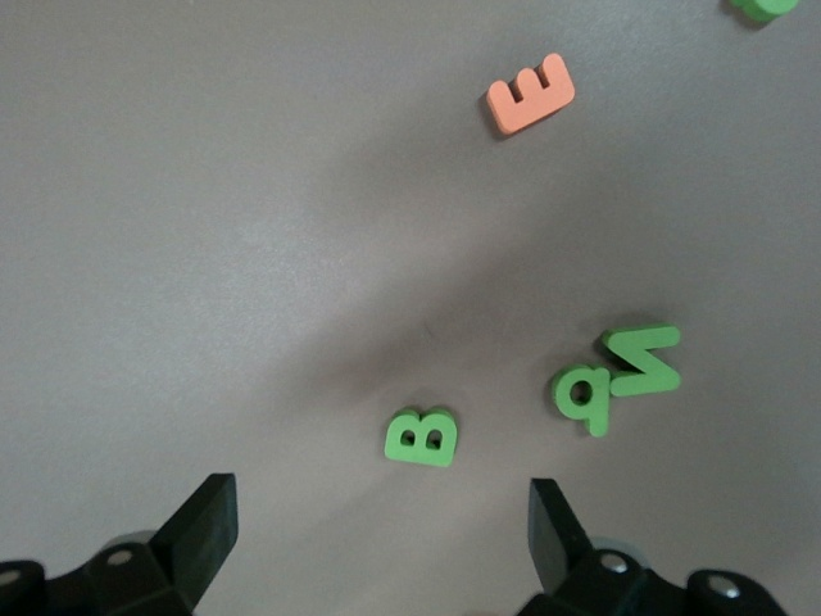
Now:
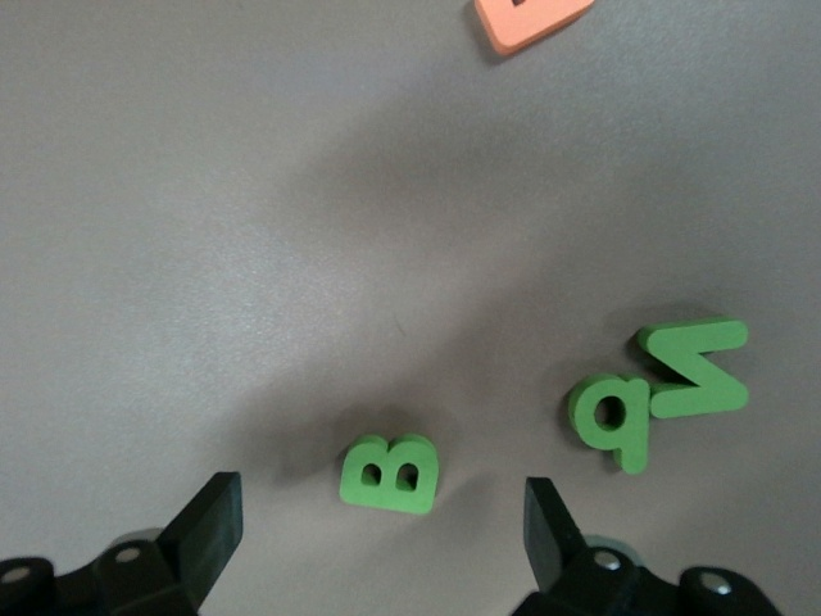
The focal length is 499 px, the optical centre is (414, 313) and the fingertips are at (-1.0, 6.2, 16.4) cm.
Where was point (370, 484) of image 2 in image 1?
[407, 445]
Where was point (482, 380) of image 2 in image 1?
[488, 367]
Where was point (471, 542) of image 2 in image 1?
[481, 489]
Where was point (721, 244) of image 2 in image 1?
[663, 270]
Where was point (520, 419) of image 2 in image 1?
[516, 396]
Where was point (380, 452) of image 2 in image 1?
[414, 421]
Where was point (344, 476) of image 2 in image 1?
[388, 439]
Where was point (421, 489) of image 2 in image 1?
[444, 448]
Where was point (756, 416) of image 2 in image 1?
[686, 395]
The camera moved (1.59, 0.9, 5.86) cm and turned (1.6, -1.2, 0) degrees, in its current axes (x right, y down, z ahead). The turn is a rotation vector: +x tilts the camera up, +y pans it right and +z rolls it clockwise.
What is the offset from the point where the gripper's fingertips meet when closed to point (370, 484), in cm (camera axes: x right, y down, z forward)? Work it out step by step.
Match in image 1: (407, 445)
Lens distortion: small
Without the rotation = (407, 445) rotated by (-1.6, 1.2, 0) degrees = (417, 460)
Shift in x = 417 - 370 = 47 px
Pixels from centre = 417 - 414 = 3 px
Depth = (focal length * move right - pixels from centre * move ahead) / shift = (499 * 1.59 - 3 * 5.86) / 47 = (793.41 - 17.58) / 47 = 775.83 / 47 = 16.5 cm
Right of the camera = (x - centre x) * depth / focal length = (370 - 414) * 16.5 / 499 = -1.5 cm
Down from the camera = (y - centre y) * depth / focal length = (484 - 313) * 16.5 / 499 = 5.7 cm
From the fingertips = (right, down, depth) - fingertips = (-1.5, 5.7, 16.5) - (-1.0, 6.2, 16.4) = (-0.5, -0.5, 0.1) cm
Would the fingertips close on that exact spot? yes
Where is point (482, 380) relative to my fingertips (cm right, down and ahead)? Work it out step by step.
Match in image 1: (488, 367)
Lens distortion: small
Without the rotation = (488, 367) rotated by (-1.6, 1.2, 0) degrees = (499, 381)
Shift in x = 499 - 482 = 17 px
Pixels from centre = 499 - 414 = 85 px
Depth = (focal length * move right - pixels from centre * move ahead) / shift = (499 * 1.59 - 85 * 5.86) / 17 = (793.41 - 498.1) / 17 = 295.31 / 17 = 17.4 cm
Right of the camera = (x - centre x) * depth / focal length = (482 - 414) * 17.4 / 499 = 2.4 cm
Down from the camera = (y - centre y) * depth / focal length = (380 - 313) * 17.4 / 499 = 2.3 cm
From the fingertips = (right, down, depth) - fingertips = (2.4, 2.3, 17.4) - (-1.0, 6.2, 16.4) = (3.4, -3.9, 1.0) cm
Would the fingertips close on that exact spot? no
